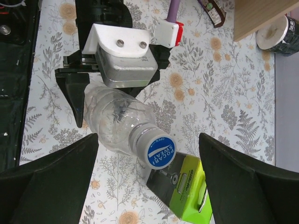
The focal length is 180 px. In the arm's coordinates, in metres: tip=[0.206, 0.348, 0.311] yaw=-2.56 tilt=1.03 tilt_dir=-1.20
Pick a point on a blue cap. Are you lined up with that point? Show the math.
Blue cap: at (160, 150)
Where the gripper would land if lowered vertically: (148, 137)
Gap right in the picture: about 0.006 m
Gap up in the picture: about -0.010 m
Picture right, in the arm's axes = (cos(yaw), sin(yaw)) = (cos(-2.56), sin(-2.56)) = (-0.836, -0.549)
Picture up, in the arm's axes = (-sin(yaw), cos(yaw)) = (0.549, -0.836)
Move = gap right * picture right + gap up * picture up = 0.006 * (-0.836, -0.549) + (-0.010) * (0.549, -0.836) = (-0.011, 0.005) m
Goal = tip + move = (0.206, 0.348) + (-0.011, 0.005) = (0.195, 0.353) m
Length of the move = sqrt((-0.011)^2 + 0.005^2) = 0.012 m
Lined up (within 0.02 m)? 0.012 < 0.02, so yes
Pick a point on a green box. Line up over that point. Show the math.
Green box: at (187, 189)
Where the gripper would land if lowered vertically: (148, 137)
Gap right in the picture: about 0.109 m
Gap up in the picture: about -0.082 m
Picture right, in the arm's axes = (cos(yaw), sin(yaw)) = (cos(-2.56), sin(-2.56)) = (-0.836, -0.549)
Picture up, in the arm's axes = (-sin(yaw), cos(yaw)) = (0.549, -0.836)
Move = gap right * picture right + gap up * picture up = 0.109 * (-0.836, -0.549) + (-0.082) * (0.549, -0.836) = (-0.136, 0.009) m
Goal = tip + move = (0.206, 0.348) + (-0.136, 0.009) = (0.070, 0.357) m
Length of the move = sqrt((-0.136)^2 + 0.009^2) = 0.136 m
Already lined up (within 0.02 m)? 0.136 >= 0.02, so no
